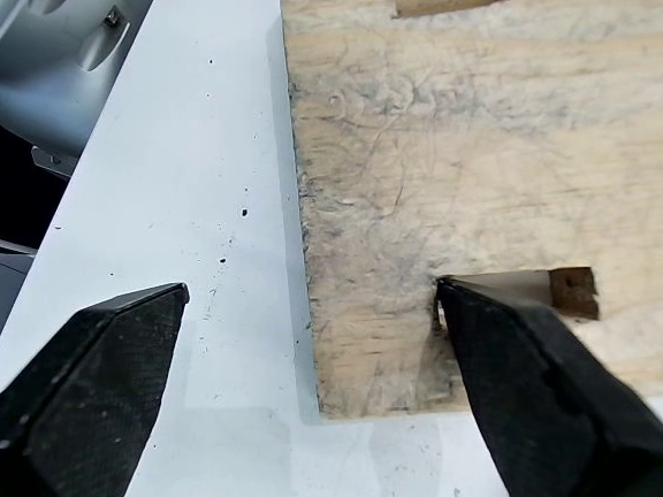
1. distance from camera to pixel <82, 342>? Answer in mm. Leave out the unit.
68
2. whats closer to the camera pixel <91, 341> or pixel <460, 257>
pixel <91, 341>
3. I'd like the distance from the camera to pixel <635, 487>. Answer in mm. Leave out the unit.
101
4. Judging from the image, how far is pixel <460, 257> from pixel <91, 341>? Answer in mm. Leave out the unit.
96
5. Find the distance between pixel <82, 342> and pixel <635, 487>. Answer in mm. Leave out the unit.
153
